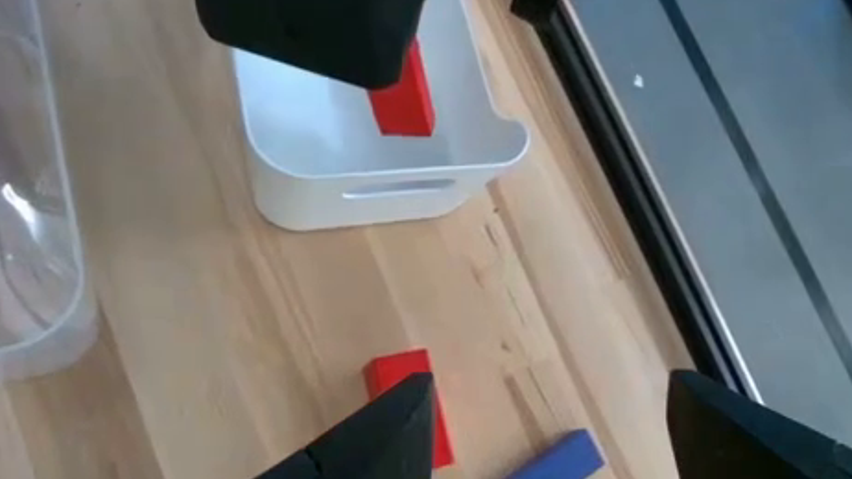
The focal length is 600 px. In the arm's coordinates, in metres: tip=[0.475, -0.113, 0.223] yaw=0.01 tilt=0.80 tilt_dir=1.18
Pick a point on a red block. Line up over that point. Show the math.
Red block: at (390, 367)
Going straight down, the gripper lands at: (358, 474)
Error right in the picture ~ 0.007 m
Error up in the picture ~ 0.051 m
Picture right, in the arm's axes = (cos(yaw), sin(yaw)) = (cos(0.01), sin(0.01)) = (1.000, 0.010)
Picture up, in the arm's axes = (-sin(yaw), cos(yaw)) = (-0.010, 1.000)
Move = error right * picture right + error up * picture up = 0.007 * (1.000, 0.010) + 0.051 * (-0.010, 1.000) = (0.006, 0.051) m
New position = tip + move = (0.475, -0.113) + (0.006, 0.051) = (0.481, -0.062) m
Distance to move = sqrt(0.006**2 + 0.051**2) = 0.051 m
Lined up to begin with (within 0.02 m)? 0.051 >= 0.02, so no
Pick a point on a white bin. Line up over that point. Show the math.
White bin: at (340, 177)
Going straight down, the gripper lands at: (358, 474)
Error right in the picture ~ -0.032 m
Error up in the picture ~ 0.122 m
Picture right, in the arm's axes = (cos(yaw), sin(yaw)) = (cos(0.01), sin(0.01)) = (1.000, 0.010)
Picture up, in the arm's axes = (-sin(yaw), cos(yaw)) = (-0.010, 1.000)
Move = error right * picture right + error up * picture up = -0.032 * (1.000, 0.010) + 0.122 * (-0.010, 1.000) = (-0.033, 0.122) m
New position = tip + move = (0.475, -0.113) + (-0.033, 0.122) = (0.442, 0.009) m
Distance to move = sqrt((-0.033)**2 + 0.122**2) = 0.126 m
Lined up to begin with (within 0.02 m)? 0.126 >= 0.02, so no
